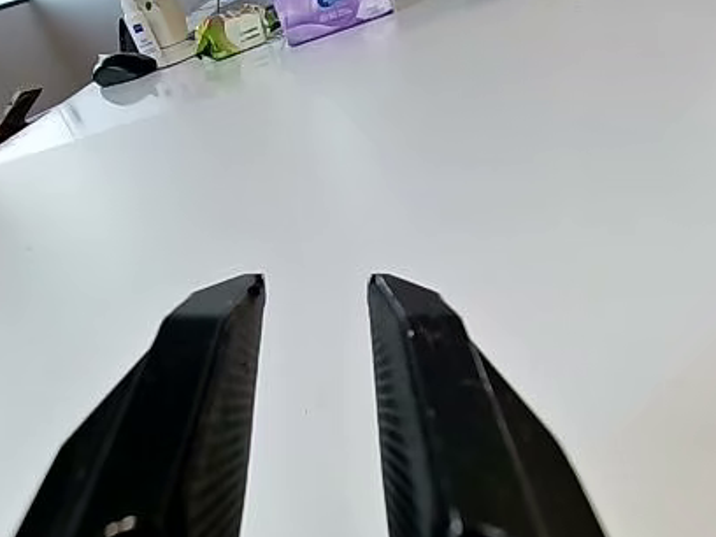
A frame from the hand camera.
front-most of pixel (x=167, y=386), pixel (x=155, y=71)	Pixel (x=167, y=386)
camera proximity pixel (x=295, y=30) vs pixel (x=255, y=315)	Pixel (x=255, y=315)
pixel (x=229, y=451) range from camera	6.9cm
